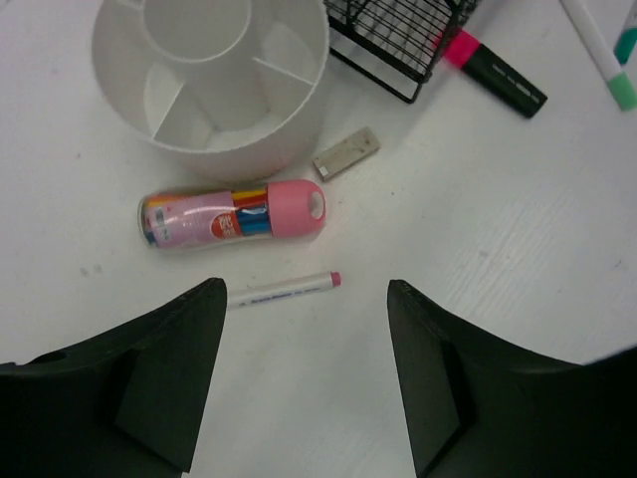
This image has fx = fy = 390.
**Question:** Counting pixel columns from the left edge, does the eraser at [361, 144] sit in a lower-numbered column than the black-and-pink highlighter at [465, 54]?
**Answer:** Yes.

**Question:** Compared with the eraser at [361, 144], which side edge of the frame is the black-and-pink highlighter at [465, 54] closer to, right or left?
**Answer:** Right.

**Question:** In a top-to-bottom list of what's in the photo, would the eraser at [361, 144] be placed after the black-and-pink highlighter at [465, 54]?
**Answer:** Yes.

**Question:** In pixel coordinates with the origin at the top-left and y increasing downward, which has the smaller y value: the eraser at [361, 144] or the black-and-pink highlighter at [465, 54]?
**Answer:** The black-and-pink highlighter.

